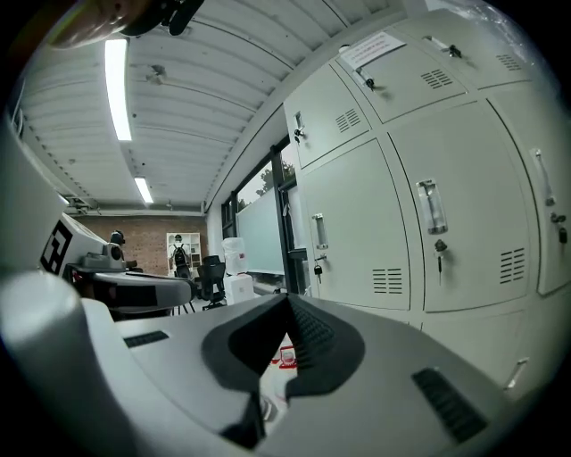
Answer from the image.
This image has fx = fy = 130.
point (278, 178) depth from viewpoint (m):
1.711
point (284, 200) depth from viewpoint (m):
1.647
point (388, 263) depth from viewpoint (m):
0.262
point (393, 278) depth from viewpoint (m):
0.251
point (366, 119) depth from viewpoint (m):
0.276
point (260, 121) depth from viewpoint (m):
1.455
